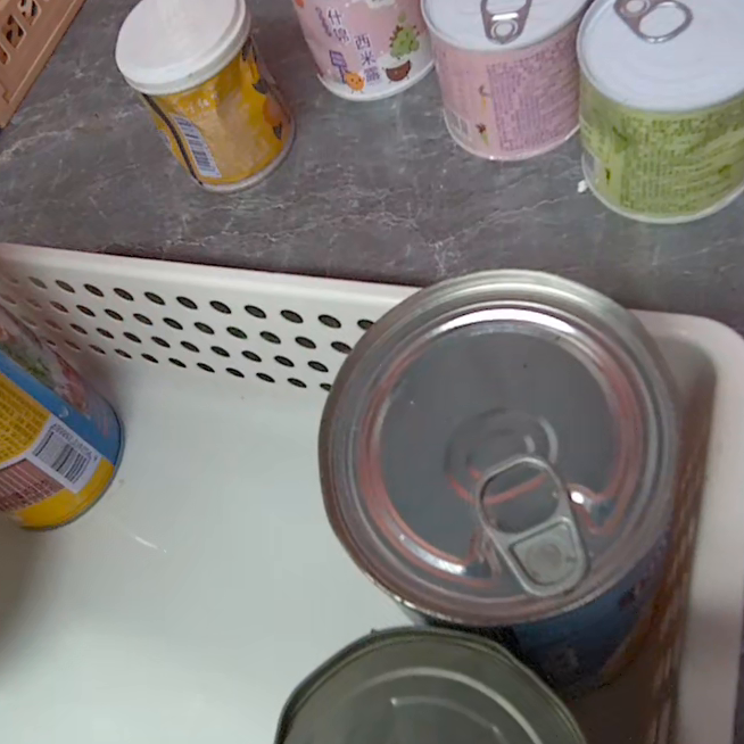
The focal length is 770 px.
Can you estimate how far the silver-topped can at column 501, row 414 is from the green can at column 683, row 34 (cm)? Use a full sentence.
Taking depth into account, the green can at column 683, row 34 and the silver-topped can at column 501, row 414 are 19.1 cm apart.
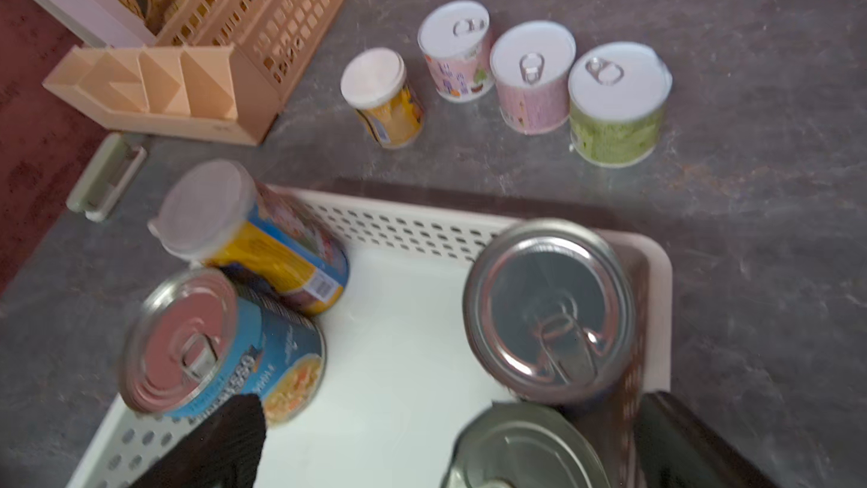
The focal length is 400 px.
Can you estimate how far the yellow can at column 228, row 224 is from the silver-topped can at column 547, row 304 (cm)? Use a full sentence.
Taking depth into account, the silver-topped can at column 547, row 304 and the yellow can at column 228, row 224 are 19.6 cm apart.
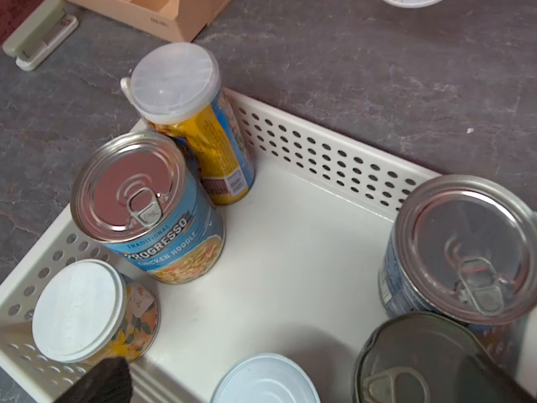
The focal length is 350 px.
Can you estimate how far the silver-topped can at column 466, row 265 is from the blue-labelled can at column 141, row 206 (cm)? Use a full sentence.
Taking depth into account, the blue-labelled can at column 141, row 206 and the silver-topped can at column 466, row 265 are 21.6 cm apart.
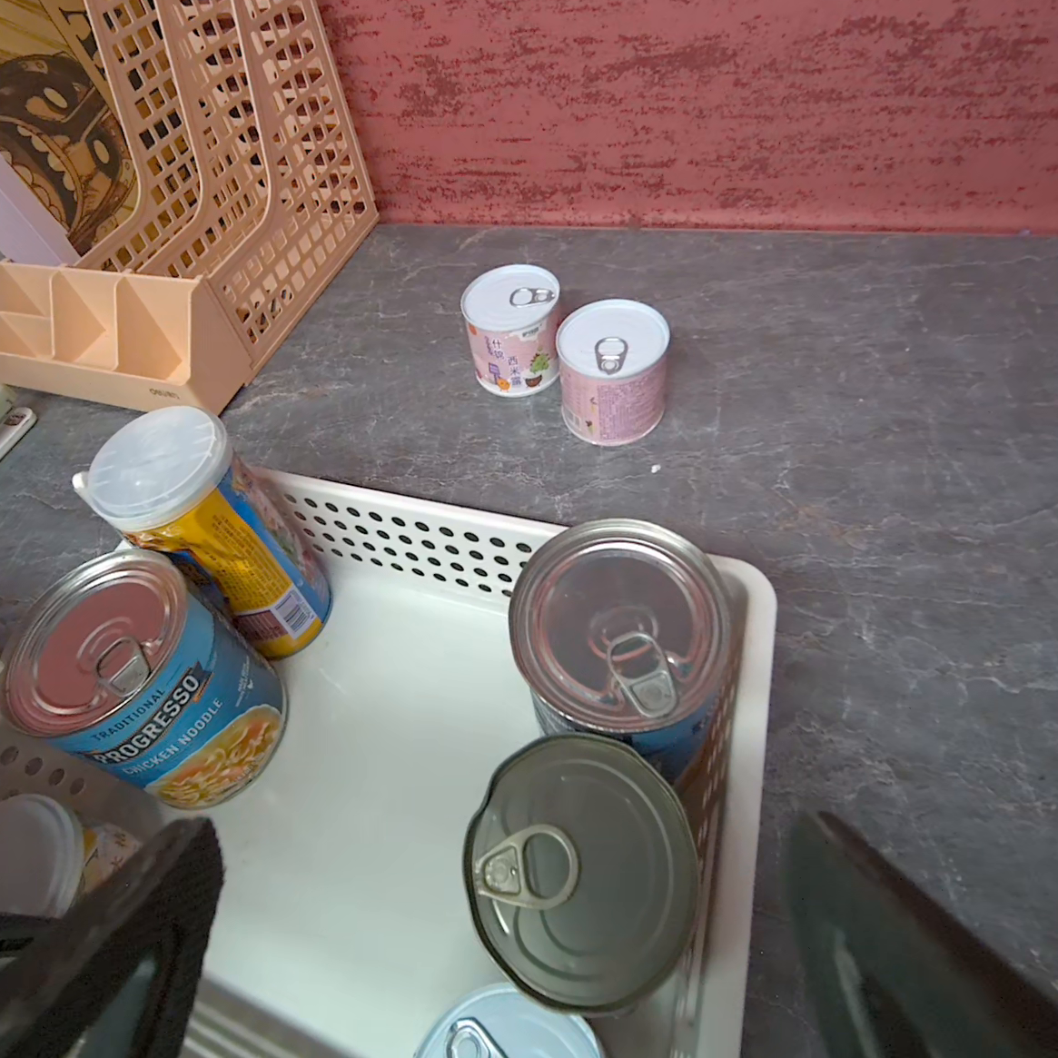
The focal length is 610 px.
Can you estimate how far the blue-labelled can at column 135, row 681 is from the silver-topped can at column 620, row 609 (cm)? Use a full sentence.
Taking depth into account, the silver-topped can at column 620, row 609 and the blue-labelled can at column 135, row 681 are 20.4 cm apart.
